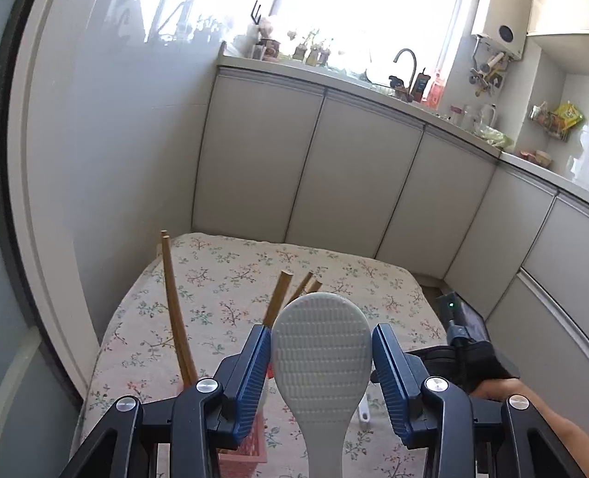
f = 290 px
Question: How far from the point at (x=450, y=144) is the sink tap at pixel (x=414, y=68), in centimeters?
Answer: 52.8 cm

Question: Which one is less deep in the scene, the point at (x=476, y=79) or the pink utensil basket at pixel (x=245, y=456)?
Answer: The pink utensil basket at pixel (x=245, y=456)

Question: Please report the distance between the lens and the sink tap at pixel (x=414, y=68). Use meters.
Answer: 1.172 m

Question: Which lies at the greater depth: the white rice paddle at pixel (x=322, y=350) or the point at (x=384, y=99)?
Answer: The point at (x=384, y=99)

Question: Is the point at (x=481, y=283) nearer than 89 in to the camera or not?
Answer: Yes

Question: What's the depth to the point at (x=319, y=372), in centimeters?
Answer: 10.6 cm

